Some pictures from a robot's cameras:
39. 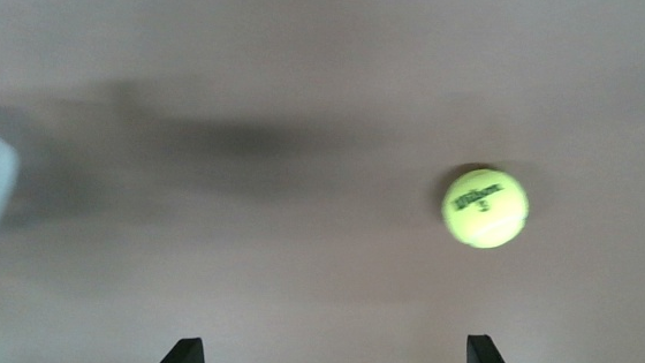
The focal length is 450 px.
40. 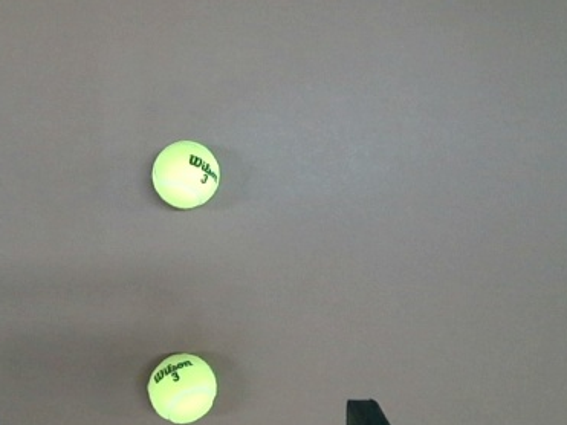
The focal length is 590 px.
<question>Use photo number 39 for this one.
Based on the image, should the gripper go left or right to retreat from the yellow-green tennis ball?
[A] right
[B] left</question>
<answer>[B] left</answer>
